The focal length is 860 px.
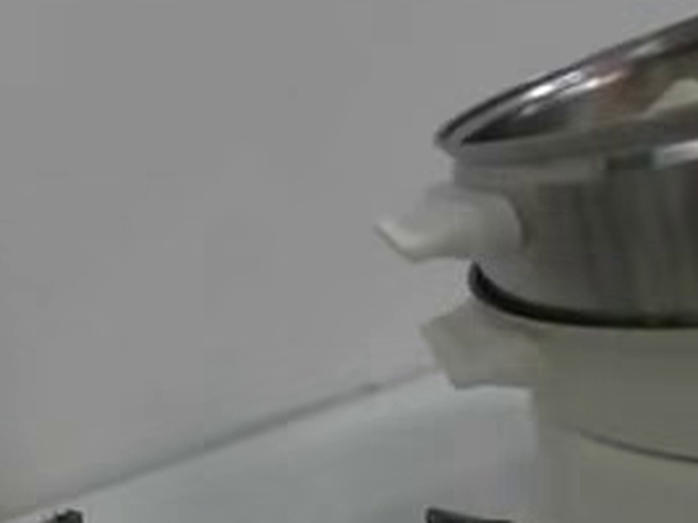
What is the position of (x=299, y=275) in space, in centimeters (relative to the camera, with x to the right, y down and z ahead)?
(-4.3, 1.3, 71.4)

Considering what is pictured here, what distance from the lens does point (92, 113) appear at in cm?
66.4

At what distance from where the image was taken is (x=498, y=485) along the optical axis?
0.534 meters

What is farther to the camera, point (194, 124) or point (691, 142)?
point (194, 124)

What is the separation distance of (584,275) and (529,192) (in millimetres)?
37

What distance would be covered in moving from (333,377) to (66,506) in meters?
0.251

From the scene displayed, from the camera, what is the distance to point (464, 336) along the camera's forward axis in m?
0.403

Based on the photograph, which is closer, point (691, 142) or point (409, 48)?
point (691, 142)

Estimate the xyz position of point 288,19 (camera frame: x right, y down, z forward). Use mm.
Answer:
(-49, -185, 678)

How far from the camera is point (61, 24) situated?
650 millimetres

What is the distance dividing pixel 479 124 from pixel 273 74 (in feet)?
0.870

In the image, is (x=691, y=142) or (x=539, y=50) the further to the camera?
(x=539, y=50)

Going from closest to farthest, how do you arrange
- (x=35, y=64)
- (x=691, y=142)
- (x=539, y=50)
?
(x=691, y=142) < (x=35, y=64) < (x=539, y=50)

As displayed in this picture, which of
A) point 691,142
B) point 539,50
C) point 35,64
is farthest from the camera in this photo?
point 539,50

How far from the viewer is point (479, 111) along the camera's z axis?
0.476 m

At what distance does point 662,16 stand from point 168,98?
0.388m

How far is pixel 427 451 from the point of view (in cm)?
60.4

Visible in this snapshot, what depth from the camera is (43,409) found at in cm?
69.4

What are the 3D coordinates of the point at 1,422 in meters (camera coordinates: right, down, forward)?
(-0.296, 0.136, 0.690)

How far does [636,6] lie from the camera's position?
718 millimetres

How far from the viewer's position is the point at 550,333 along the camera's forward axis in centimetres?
35.0

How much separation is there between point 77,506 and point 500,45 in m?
0.503

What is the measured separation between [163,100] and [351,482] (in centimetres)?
32.5
